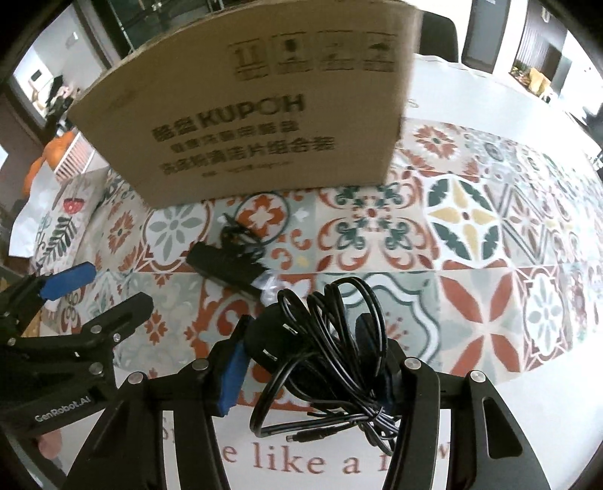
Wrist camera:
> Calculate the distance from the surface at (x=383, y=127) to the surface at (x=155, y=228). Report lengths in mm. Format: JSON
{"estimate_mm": 224}
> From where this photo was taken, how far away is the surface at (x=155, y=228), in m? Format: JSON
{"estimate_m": 0.203}
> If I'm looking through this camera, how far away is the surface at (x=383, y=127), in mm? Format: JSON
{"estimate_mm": 122}
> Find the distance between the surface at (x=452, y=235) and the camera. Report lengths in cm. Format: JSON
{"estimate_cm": 16.6}
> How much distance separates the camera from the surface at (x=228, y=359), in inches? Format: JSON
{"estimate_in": 3.1}
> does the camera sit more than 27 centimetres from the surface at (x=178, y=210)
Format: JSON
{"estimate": false}
